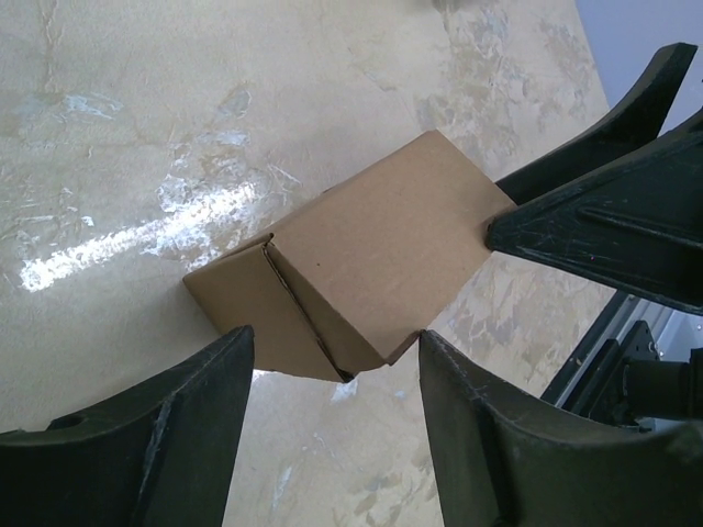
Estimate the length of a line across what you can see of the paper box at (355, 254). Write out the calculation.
Actual span ≈ 6.3 cm
Opposite edges: (320, 196), (410, 345)
Span in pixels = √((410 - 320)² + (345 - 196)²) = 174 px
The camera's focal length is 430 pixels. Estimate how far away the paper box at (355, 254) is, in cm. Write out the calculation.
Depth = focal length · actual span / span in pixels = 430 · 6.3 / 174 = 15.6 cm
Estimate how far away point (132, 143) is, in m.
0.22
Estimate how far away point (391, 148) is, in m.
0.33
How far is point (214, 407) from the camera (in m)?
0.11
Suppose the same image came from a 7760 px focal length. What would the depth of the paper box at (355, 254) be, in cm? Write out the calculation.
Depth = focal length · actual span / span in pixels = 7760 · 6.3 / 174 = 281.0 cm
